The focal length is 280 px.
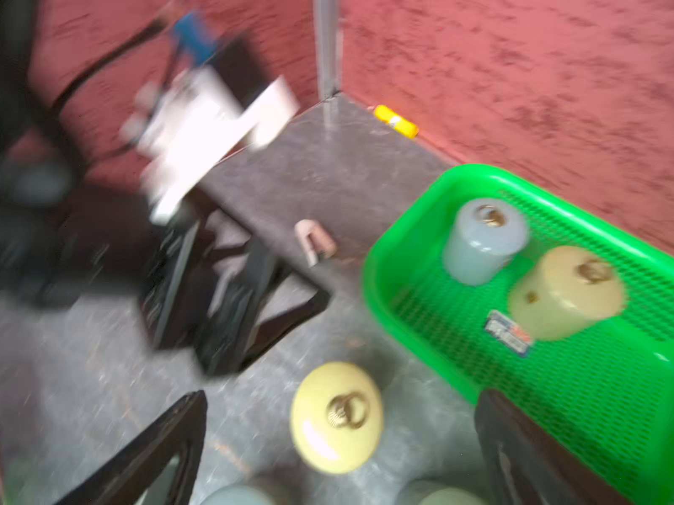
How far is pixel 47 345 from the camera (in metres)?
0.364

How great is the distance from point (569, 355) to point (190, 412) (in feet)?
1.399

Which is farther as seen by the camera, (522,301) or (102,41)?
(102,41)

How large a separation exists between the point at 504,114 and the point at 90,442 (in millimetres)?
678

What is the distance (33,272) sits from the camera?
0.107 metres

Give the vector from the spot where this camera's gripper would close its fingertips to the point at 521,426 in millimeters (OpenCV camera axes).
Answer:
(48, -7, -21)

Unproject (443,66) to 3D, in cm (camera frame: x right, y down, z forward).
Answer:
(17.9, -29.1, 47.2)

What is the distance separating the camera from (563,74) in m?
0.364

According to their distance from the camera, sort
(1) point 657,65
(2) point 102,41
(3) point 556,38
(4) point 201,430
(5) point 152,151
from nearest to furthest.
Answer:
(4) point 201,430 < (5) point 152,151 < (1) point 657,65 < (3) point 556,38 < (2) point 102,41

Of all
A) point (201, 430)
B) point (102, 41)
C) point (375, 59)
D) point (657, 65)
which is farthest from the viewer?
point (375, 59)

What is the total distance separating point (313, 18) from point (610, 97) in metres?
0.511

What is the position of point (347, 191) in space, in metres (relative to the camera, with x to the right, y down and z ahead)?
(0.018, -0.099, 0.493)

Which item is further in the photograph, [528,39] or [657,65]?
[528,39]

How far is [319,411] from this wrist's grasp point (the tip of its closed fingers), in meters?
0.164

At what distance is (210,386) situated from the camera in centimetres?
33.9

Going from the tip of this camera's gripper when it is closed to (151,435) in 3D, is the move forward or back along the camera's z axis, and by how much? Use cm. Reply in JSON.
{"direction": "back", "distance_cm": 2.2}

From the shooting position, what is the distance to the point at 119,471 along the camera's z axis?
0.064 metres

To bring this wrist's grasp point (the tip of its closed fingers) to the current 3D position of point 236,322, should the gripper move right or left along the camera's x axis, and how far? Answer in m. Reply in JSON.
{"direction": "left", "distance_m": 0.047}

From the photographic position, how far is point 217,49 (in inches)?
5.01

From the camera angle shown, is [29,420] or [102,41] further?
[102,41]

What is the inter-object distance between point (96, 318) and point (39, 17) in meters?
0.406

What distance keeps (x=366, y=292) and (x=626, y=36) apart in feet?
1.262

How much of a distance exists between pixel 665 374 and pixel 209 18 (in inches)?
30.04

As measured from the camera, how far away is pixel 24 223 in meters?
0.103

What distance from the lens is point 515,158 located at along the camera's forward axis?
47.3cm

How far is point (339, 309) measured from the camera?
0.386 meters

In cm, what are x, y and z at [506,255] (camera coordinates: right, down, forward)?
(19.4, 0.3, 32.5)
